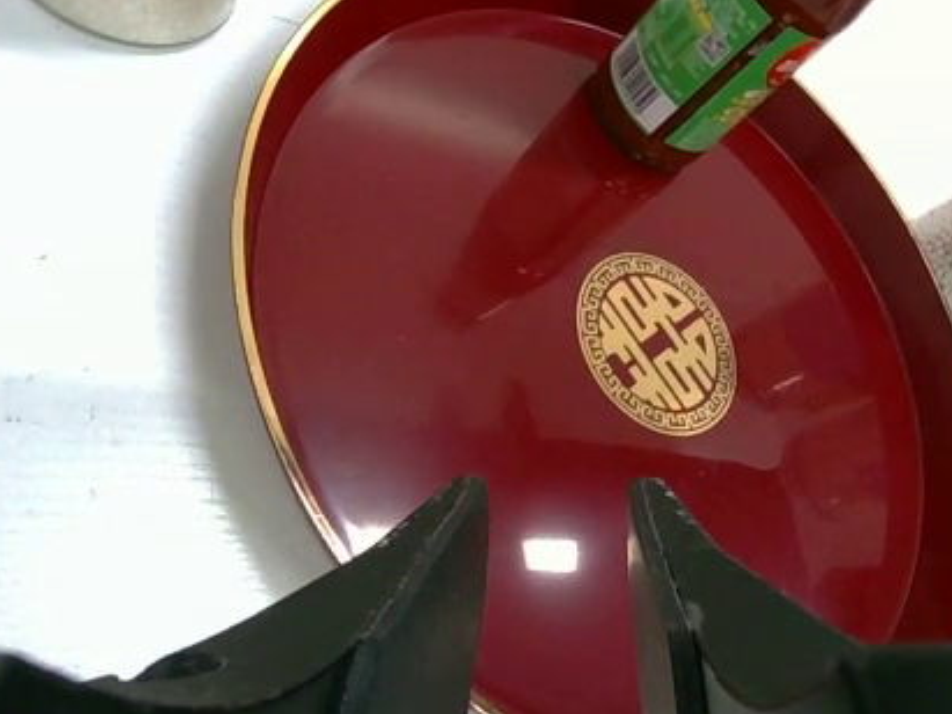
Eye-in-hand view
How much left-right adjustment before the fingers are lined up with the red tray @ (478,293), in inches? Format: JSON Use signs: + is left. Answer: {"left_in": 1.1}
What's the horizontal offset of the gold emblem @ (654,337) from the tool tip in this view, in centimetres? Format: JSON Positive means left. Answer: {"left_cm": -3.0}
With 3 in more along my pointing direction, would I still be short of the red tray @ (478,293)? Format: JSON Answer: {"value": true}
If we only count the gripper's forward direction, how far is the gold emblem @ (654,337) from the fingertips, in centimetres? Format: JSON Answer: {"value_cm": 14.0}
